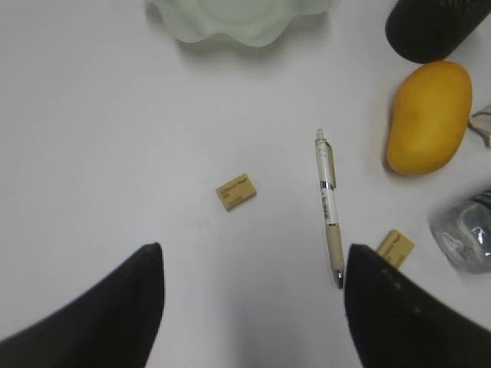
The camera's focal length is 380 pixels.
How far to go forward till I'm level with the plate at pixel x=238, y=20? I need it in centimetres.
around 32.4cm
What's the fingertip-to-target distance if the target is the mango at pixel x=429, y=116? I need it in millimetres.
around 262mm
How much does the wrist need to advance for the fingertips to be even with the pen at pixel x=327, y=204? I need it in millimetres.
around 204mm
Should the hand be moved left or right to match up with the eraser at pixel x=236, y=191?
left
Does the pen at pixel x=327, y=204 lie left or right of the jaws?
right
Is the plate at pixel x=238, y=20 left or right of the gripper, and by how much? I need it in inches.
left 0.5in
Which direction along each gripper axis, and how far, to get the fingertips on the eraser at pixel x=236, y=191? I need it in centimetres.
left 1.2cm / down 6.6cm / forward 20.6cm
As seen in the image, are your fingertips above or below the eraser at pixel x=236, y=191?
below
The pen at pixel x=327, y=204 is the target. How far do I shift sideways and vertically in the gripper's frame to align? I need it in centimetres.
right 7.0cm / down 7.8cm
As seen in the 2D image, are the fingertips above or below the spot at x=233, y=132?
below
